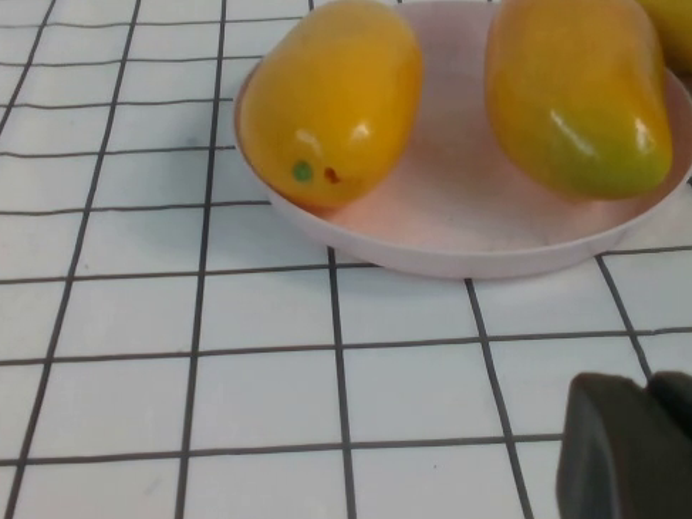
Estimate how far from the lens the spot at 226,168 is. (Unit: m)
0.360 m
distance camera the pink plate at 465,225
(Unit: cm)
32.8 cm
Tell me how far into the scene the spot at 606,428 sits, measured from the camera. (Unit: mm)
94 mm
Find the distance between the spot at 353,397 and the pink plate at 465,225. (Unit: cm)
9.2 cm
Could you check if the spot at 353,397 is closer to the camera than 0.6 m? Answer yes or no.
Yes
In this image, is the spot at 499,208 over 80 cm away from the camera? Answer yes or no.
No
